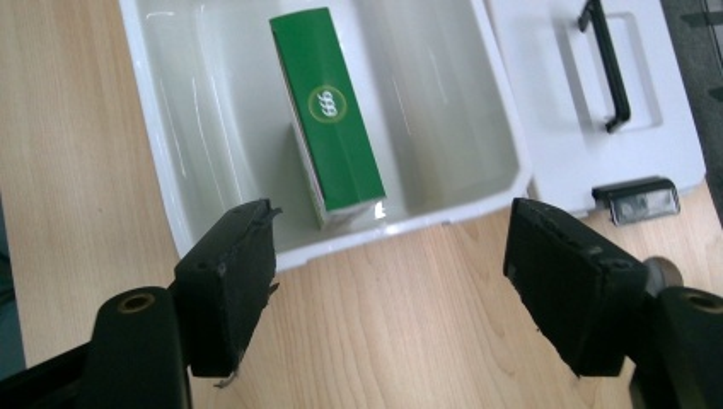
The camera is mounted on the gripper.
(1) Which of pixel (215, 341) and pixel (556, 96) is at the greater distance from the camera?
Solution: Comparing how far pixel (215, 341) and pixel (556, 96) are from the camera, the farther is pixel (556, 96).
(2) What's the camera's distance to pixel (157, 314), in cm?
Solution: Pixel (157, 314) has a depth from the camera of 6.2 cm.
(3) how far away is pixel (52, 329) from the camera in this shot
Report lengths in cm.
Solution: Pixel (52, 329) is at a depth of 26.2 cm.
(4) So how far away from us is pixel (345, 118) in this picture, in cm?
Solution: Seen from the camera, pixel (345, 118) lies at a depth of 15.9 cm.
